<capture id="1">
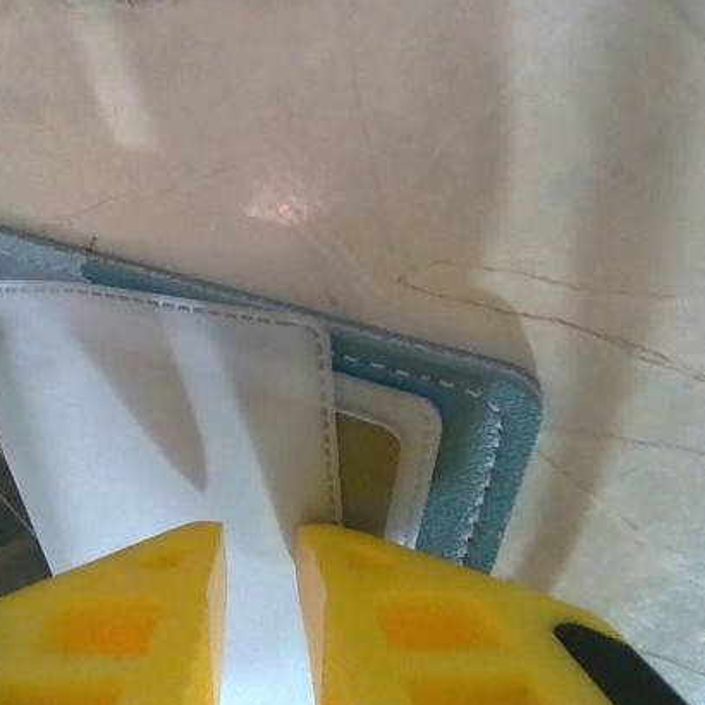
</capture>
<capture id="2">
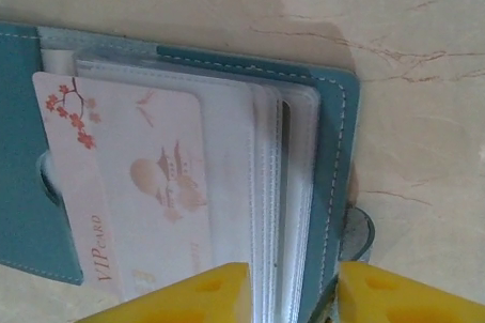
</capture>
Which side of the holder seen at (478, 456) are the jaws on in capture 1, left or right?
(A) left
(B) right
A
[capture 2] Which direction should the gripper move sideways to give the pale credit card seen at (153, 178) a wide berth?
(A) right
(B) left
A
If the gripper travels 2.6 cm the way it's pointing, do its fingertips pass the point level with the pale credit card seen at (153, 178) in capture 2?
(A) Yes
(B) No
B
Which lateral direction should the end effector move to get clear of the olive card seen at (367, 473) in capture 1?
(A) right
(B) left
B
